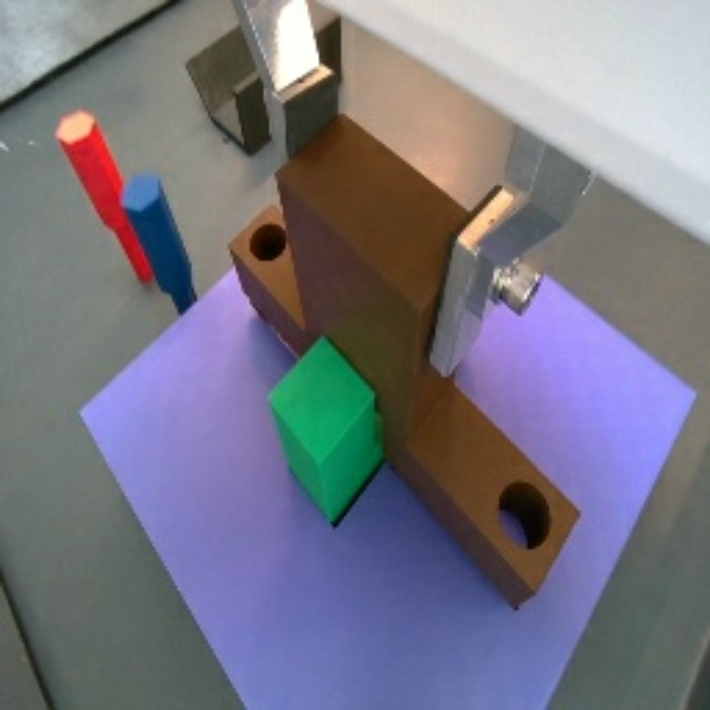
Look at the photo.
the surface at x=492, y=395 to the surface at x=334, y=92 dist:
13.9 centimetres
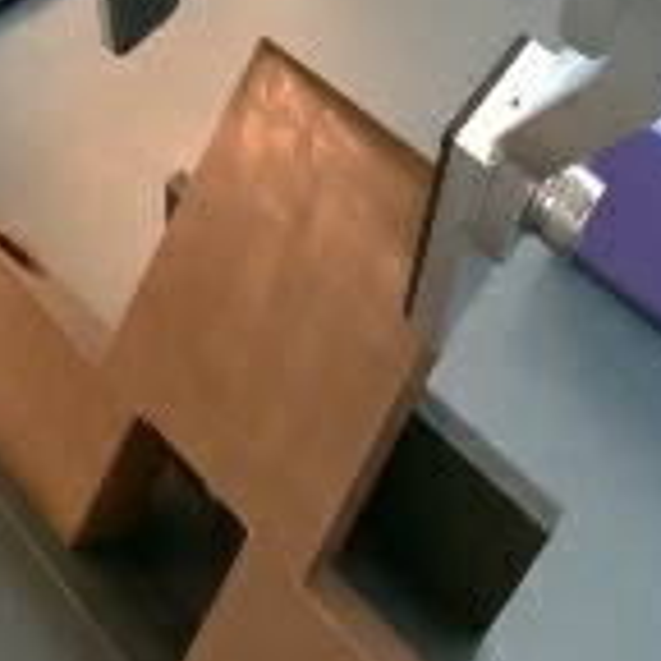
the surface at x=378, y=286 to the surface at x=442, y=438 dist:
3.9 centimetres
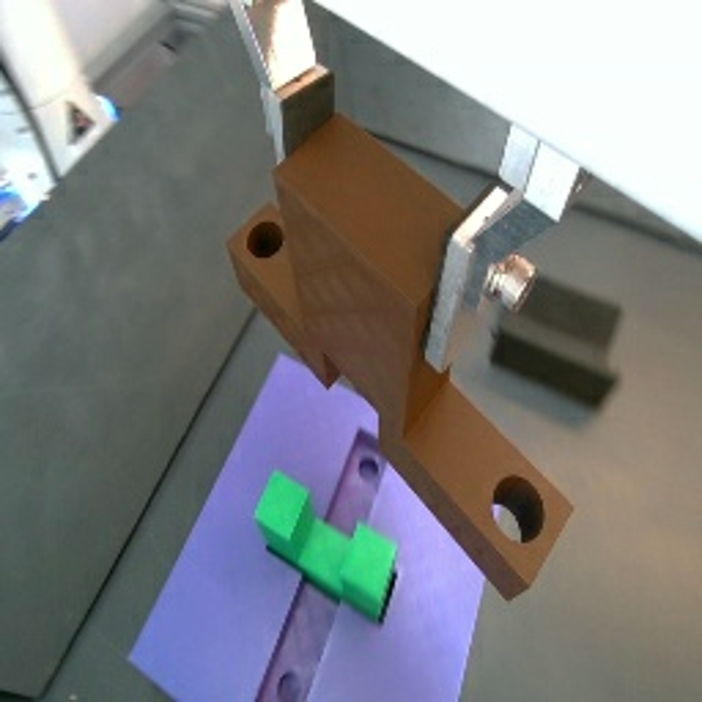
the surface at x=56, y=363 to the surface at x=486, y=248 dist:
39.2 centimetres
